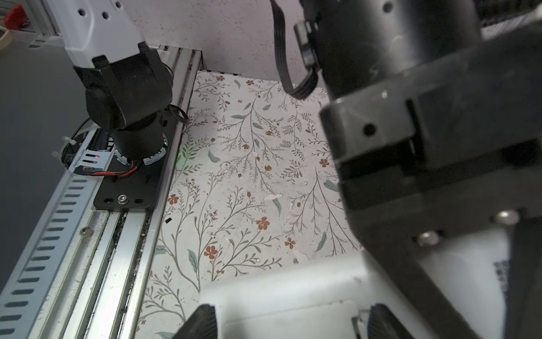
Need depth of the metal rail near 98,269 from the camera.
about 0.296 m
What distance is there between the metal rail near 98,269 and the battery cover near 285,331?
about 0.280 m
Range to the battery cover near 285,331?
about 0.100 m
Guess how far pixel 149,207 is from the lens.
about 0.342 m
When you look at this photo, can you tell me which of the two, pixel 157,59 or pixel 58,94, is positioned farther away from the camera that took it?
pixel 58,94
Between pixel 149,207 and pixel 129,113, how far is it?
about 0.115 m
